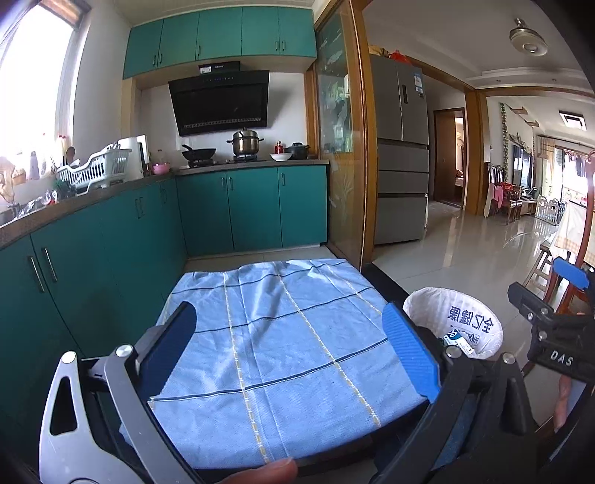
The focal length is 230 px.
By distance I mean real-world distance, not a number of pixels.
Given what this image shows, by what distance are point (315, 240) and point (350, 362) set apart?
1777 mm

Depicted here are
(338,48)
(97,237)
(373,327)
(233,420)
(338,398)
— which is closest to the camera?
(233,420)

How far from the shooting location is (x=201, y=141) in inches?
81.33

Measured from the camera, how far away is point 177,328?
0.091m

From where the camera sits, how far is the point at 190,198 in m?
1.753

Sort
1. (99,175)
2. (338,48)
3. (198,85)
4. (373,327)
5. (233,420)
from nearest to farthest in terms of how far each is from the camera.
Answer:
1. (233,420)
2. (373,327)
3. (99,175)
4. (338,48)
5. (198,85)

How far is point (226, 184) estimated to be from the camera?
5.847ft

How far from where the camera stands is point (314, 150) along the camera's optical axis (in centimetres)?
218.6

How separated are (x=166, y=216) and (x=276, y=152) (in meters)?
1.269

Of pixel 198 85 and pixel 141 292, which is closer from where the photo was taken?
pixel 141 292

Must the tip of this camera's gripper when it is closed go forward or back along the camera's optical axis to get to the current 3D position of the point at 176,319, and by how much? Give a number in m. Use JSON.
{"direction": "back", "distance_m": 0.039}

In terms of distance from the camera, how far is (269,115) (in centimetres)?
213.7

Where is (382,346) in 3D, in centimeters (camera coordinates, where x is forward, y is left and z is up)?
(36.9, -17.6, -20.0)

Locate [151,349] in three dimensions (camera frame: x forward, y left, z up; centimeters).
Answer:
(7.0, 5.3, -4.3)

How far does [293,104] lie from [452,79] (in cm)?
302.3

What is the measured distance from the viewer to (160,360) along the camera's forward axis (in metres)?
0.072

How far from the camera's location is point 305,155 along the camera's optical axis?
2.002 metres

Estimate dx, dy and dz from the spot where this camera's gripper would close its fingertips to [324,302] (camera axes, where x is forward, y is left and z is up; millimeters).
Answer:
(391, -85, -112)

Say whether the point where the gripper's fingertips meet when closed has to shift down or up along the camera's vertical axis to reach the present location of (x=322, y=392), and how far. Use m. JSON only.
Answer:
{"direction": "down", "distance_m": 0.198}

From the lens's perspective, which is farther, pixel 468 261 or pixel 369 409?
pixel 468 261

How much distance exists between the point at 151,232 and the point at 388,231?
6.447 ft

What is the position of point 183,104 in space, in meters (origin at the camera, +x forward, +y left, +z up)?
(1.690, 0.971, 1.254)

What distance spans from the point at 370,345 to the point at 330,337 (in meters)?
0.081

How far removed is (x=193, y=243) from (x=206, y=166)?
26.51 inches

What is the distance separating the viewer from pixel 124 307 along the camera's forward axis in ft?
2.475

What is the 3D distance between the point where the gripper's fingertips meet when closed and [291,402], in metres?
0.252

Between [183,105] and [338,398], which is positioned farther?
[183,105]
